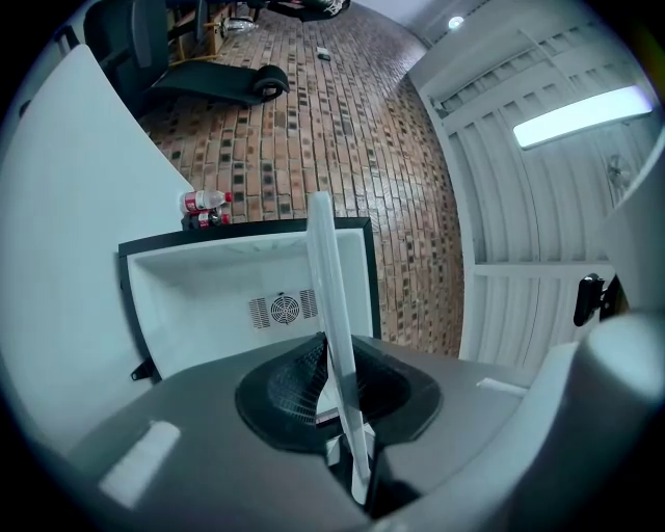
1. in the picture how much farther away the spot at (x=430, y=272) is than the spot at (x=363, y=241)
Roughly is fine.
About 63 centimeters
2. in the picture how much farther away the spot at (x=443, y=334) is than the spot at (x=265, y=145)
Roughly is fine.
About 45 centimeters
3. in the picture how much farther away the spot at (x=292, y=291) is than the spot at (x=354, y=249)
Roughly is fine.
About 14 centimeters
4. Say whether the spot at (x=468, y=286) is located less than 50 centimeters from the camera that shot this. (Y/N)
N
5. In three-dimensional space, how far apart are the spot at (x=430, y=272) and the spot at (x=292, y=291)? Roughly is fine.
About 88 centimeters
